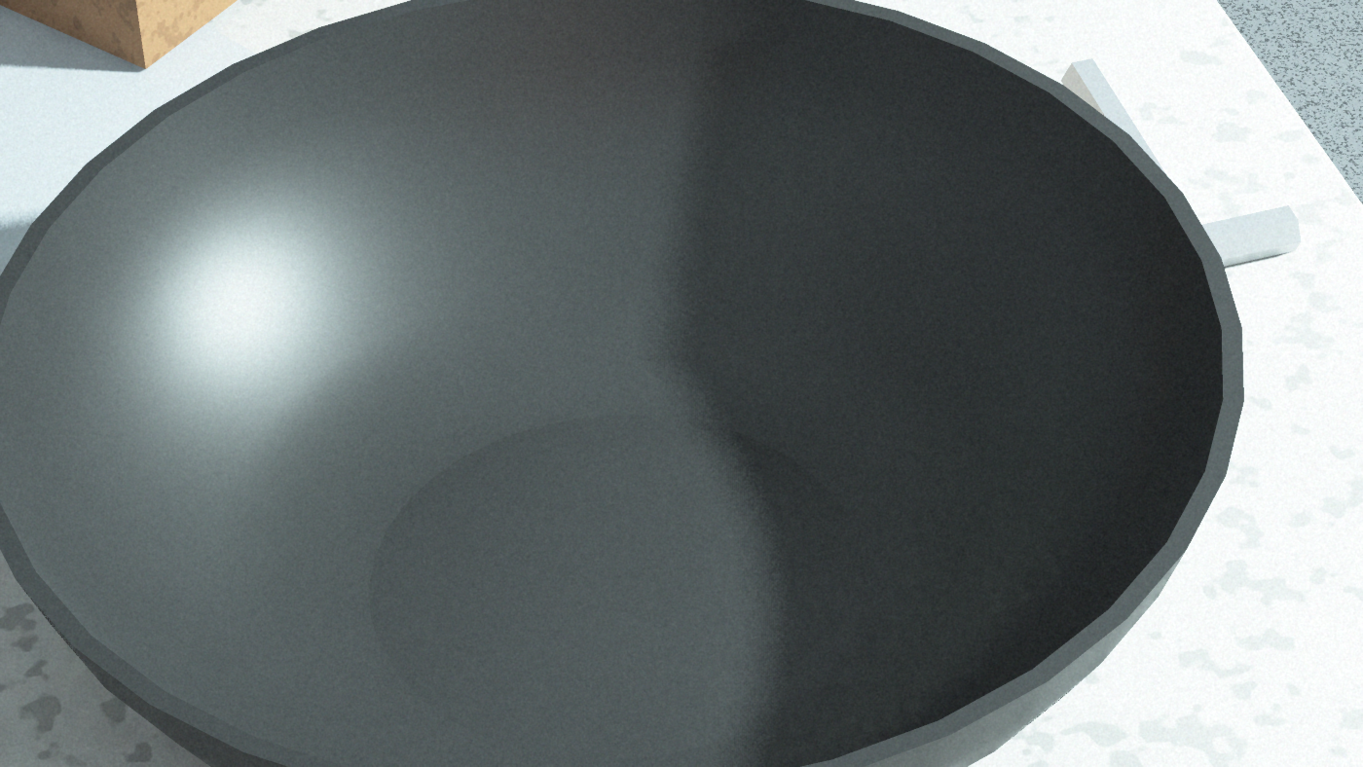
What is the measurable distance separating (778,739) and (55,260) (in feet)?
0.431

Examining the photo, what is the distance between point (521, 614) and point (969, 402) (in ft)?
0.258

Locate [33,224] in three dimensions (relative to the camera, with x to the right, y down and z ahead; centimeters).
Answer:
(-9.8, -2.4, 62.9)

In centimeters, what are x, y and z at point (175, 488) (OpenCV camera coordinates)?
(-7.7, 1.6, 63.4)

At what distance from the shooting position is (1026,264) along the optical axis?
0.650 metres

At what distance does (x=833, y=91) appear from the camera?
2.195 ft

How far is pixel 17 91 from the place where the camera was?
738 mm

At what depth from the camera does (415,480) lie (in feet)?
2.142

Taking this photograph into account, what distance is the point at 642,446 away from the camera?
0.658 metres

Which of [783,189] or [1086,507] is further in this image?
[783,189]

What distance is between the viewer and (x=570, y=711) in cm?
61.4

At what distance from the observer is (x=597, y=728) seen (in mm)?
611

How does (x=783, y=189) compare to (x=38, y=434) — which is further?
(x=783, y=189)

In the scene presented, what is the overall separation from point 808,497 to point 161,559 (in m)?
0.101

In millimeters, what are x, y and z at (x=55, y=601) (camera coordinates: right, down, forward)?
(-85, 30, 567)

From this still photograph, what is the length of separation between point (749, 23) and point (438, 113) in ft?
0.171

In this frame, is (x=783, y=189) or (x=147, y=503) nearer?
(x=147, y=503)

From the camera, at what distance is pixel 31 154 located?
725 millimetres

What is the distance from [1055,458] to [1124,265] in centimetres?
3.1

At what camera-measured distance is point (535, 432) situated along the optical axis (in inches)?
26.01
